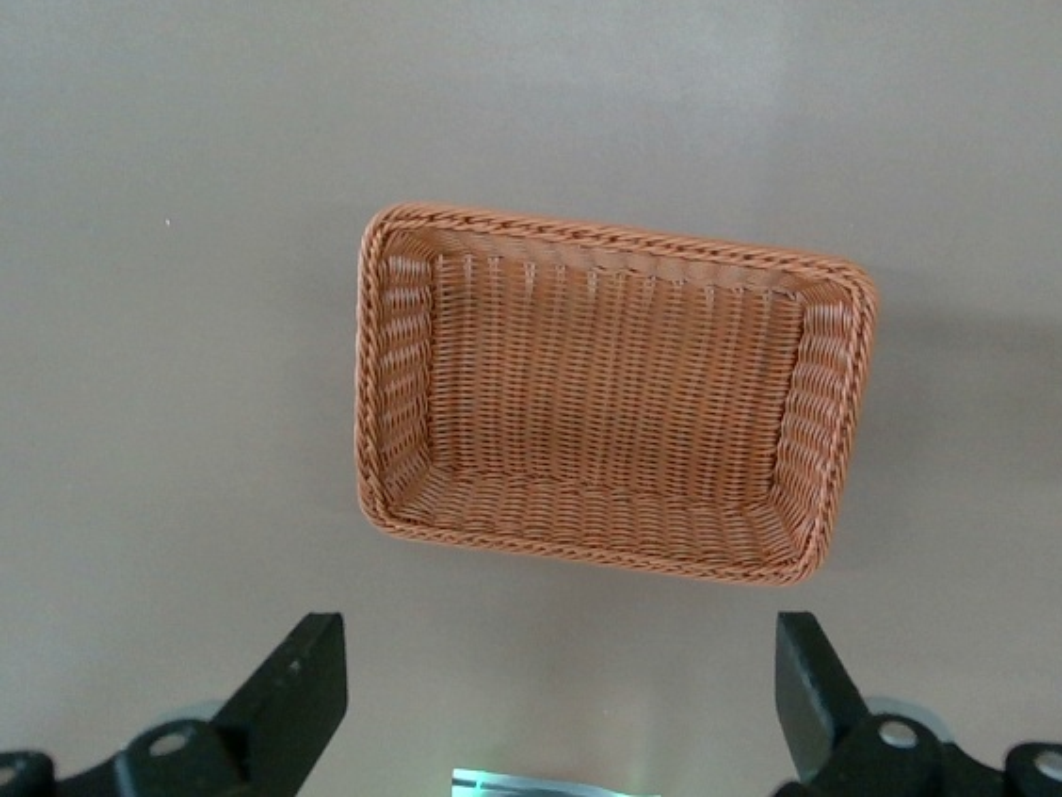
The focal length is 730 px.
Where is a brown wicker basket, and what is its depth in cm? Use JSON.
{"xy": [603, 232], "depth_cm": 47.0}
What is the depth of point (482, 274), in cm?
53.6
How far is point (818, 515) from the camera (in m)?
0.516
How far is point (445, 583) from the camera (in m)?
0.616
